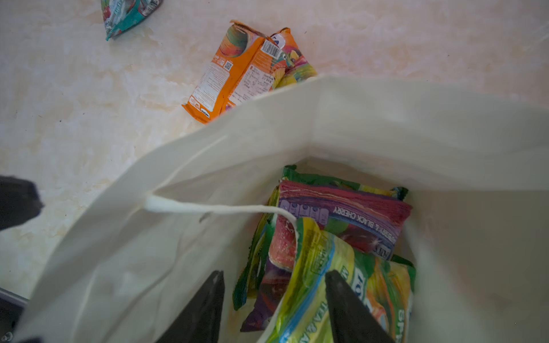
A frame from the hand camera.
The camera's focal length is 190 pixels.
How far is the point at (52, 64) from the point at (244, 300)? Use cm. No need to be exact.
53
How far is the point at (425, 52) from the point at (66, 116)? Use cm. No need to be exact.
63
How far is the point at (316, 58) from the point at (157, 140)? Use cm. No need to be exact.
30
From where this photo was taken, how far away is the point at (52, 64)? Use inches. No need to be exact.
14
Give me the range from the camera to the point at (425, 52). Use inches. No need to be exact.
12
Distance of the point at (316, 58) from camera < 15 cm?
no
